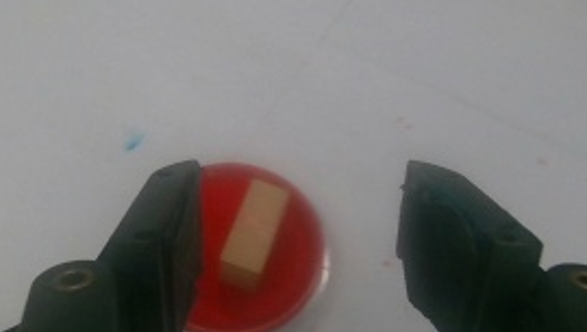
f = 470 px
Tell me how far into the scene the small tan block located at (253,231) sits, measured from the camera.
A: 17.4 centimeters B: 9.9 centimeters C: 5.6 centimeters D: 3.2 centimeters
A
Tell me how far into the scene the point at (557,205) sits, measured from the camera.
A: 13.2 centimeters B: 23.9 centimeters
B
Tell me how far into the scene the point at (259,129) sits, measured from the camera.
A: 6.7 centimeters B: 23.9 centimeters C: 12.7 centimeters
B
Tell me how far into the scene the point at (525,267) sits, measured from the camera.
A: 5.2 centimeters B: 7.5 centimeters C: 15.6 centimeters D: 10.8 centimeters
B
Tell me how far into the scene the point at (68,209) sits, measured from the camera.
A: 97.0 centimeters B: 44.1 centimeters C: 213.4 centimeters D: 20.1 centimeters
D
Tell me how far into the scene the point at (272,220) sits, measured from the camera.
A: 17.8 centimeters B: 33.1 centimeters
A
Say the depth of the point at (227,209).
A: 19.6 centimeters B: 41.4 centimeters
A
